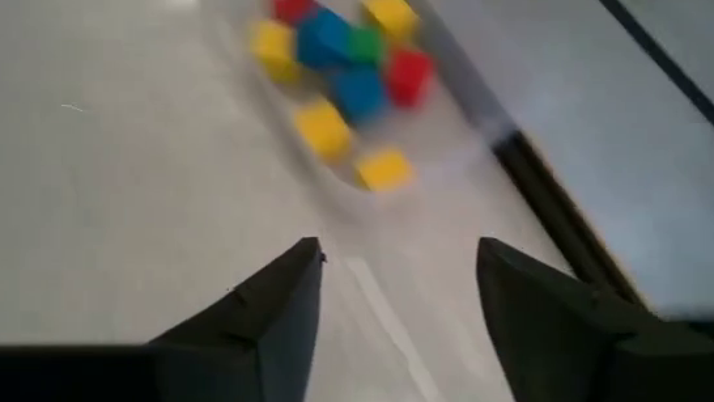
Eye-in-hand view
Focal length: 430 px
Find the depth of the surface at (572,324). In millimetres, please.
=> about 67 millimetres
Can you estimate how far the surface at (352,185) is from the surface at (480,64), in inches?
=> about 5.2 inches
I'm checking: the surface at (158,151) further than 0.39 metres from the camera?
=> nope
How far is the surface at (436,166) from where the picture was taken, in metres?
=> about 0.318 metres
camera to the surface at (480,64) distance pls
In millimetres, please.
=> about 309 millimetres
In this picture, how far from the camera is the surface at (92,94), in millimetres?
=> about 310 millimetres
